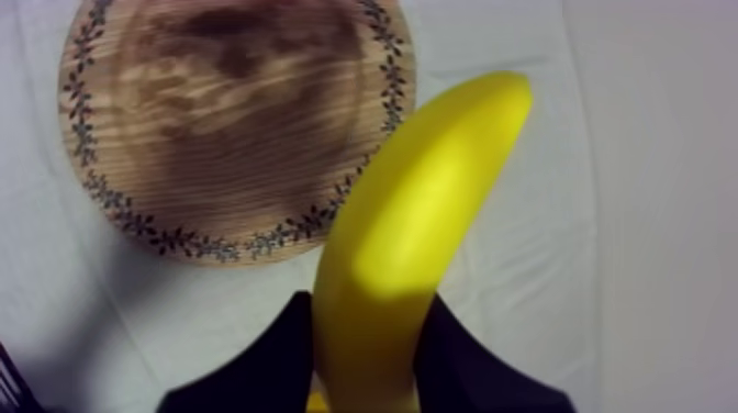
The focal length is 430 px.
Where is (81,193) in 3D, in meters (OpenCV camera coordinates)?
(-0.242, -0.011, 0.285)

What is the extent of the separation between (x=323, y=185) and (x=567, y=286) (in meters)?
0.34

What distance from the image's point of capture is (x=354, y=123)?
1.161ft

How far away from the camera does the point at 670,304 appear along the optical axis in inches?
17.03

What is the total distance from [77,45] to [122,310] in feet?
0.74

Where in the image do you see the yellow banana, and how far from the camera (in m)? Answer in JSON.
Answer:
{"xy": [409, 231], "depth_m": 0.094}

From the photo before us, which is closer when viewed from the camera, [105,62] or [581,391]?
[105,62]

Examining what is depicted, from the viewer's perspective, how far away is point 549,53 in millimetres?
420

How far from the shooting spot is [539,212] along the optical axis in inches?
17.90

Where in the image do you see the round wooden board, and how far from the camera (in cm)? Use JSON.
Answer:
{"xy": [236, 121], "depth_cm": 32.2}

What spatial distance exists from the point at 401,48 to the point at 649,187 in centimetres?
31.6

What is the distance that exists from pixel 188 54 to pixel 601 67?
1.377 ft

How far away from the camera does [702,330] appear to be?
397mm

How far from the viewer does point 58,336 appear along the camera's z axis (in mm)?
292

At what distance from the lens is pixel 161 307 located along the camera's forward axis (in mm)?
327

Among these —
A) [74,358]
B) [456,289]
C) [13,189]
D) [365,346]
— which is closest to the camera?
[365,346]

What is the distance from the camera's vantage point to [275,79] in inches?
12.89

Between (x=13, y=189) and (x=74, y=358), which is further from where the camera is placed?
(x=74, y=358)

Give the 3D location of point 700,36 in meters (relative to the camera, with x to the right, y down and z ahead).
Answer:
(0.306, -0.164, 0.301)
